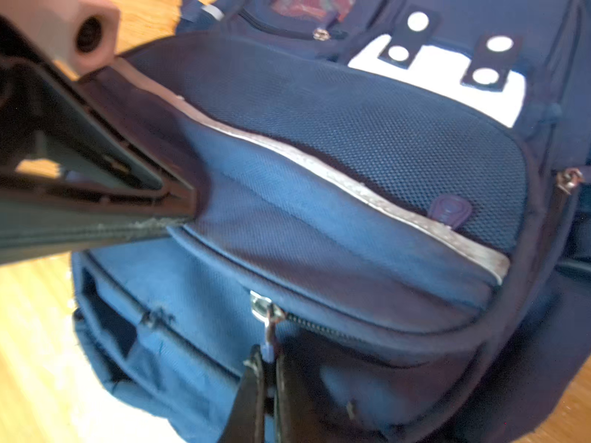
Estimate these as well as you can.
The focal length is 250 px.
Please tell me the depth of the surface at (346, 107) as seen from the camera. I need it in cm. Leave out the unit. 12.7
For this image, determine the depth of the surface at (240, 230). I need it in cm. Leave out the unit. 9.6
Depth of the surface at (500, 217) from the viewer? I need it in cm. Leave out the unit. 10.0
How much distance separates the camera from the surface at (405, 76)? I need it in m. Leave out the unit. 0.163
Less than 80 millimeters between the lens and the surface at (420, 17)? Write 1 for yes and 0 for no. 0
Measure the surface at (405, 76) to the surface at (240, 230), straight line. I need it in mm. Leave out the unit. 144
